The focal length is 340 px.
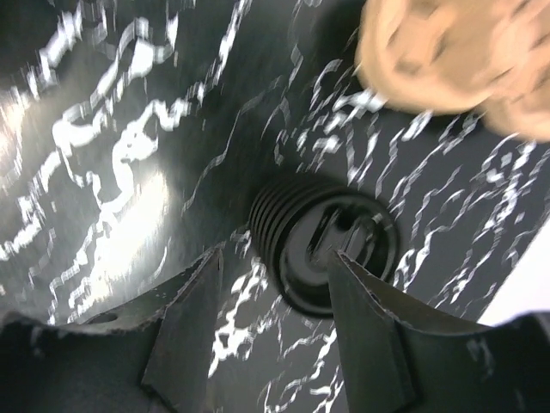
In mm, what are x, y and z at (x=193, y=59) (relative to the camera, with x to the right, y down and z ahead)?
(-63, -111, 248)

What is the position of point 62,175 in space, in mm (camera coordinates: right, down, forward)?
(-157, -25, 242)

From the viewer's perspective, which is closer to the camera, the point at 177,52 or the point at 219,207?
the point at 177,52

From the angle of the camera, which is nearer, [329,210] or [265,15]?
[329,210]

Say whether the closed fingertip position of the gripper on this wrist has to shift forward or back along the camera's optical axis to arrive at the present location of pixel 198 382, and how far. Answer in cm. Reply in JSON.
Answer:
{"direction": "back", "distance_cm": 4.7}

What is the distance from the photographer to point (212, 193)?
273 millimetres

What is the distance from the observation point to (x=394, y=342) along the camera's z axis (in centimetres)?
6.4

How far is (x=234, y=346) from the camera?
0.308m

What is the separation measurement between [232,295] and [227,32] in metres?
0.213

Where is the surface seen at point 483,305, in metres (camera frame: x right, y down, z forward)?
(0.233, 0.109, 0.378)

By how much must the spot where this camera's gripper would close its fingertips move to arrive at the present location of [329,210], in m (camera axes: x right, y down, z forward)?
(0.035, -0.019, 0.068)

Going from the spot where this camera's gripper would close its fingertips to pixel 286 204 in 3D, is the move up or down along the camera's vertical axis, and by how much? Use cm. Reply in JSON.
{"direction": "up", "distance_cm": 2.3}

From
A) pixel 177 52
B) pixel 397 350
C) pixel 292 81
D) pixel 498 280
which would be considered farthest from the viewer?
pixel 498 280

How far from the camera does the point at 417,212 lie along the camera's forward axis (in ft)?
1.073

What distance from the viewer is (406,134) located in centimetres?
30.6

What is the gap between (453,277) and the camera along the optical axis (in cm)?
35.7

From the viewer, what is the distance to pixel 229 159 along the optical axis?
0.887ft

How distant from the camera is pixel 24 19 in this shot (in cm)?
21.8

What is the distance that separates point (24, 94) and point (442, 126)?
0.338m

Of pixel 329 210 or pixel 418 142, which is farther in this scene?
pixel 418 142

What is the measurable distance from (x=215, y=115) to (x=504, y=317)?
0.395 metres

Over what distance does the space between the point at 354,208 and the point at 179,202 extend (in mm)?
137

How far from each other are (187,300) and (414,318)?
5.6cm

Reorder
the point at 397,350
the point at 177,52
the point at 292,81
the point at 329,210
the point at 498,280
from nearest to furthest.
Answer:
the point at 397,350 → the point at 329,210 → the point at 177,52 → the point at 292,81 → the point at 498,280

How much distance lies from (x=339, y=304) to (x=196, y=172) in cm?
18.3

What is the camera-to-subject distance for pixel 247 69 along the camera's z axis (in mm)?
259

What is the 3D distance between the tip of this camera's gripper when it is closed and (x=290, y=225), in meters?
0.064
